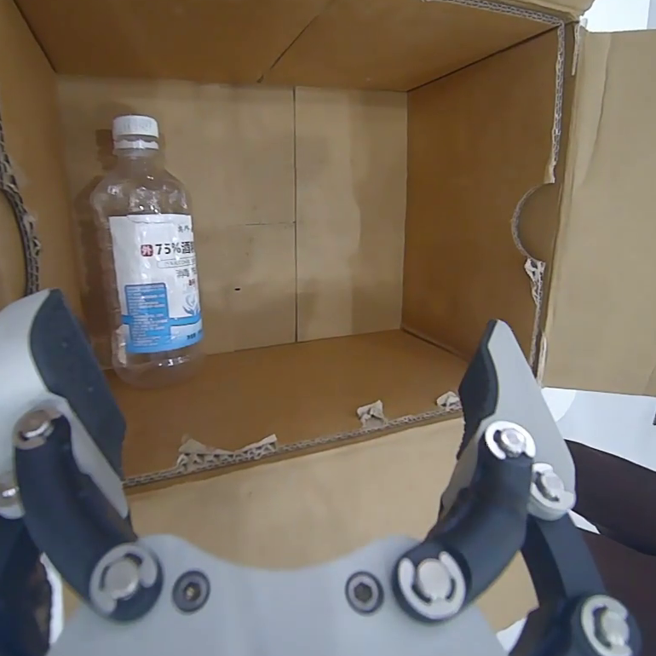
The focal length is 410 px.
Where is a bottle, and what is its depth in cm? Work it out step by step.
Location: (143, 208)
Edges: (129, 115), (163, 384)
Size in pixels = √((163 − 129)² + (384 − 115)²) = 271 px
Real size ≈ 18.0 cm
Distance = focal length × real size / size in pixels = 410 × 18.0 / 271 = 27.2 cm
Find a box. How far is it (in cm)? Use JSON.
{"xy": [404, 146], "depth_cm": 38.0}
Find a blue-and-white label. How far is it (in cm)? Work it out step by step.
Location: (154, 245)
Edges: (149, 214), (166, 350)
Size in pixels = √((166 − 149)² + (350 − 214)²) = 137 px
Real size ≈ 9.0 cm
Distance = focal length × real size / size in pixels = 410 × 9.0 / 137 = 26.9 cm
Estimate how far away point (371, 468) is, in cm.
23.9
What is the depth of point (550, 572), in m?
0.072
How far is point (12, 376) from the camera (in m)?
0.086
